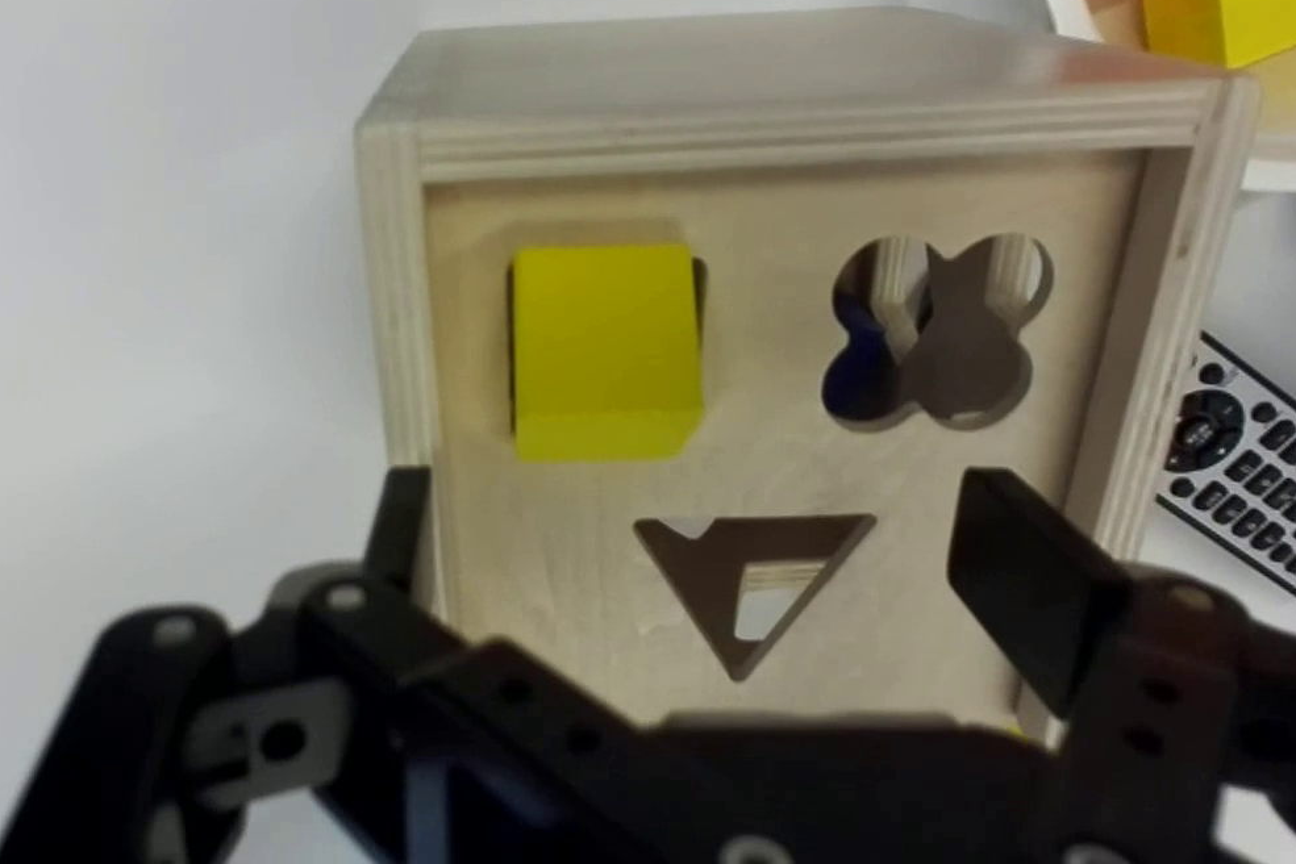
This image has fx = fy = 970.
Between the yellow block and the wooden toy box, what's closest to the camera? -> the yellow block
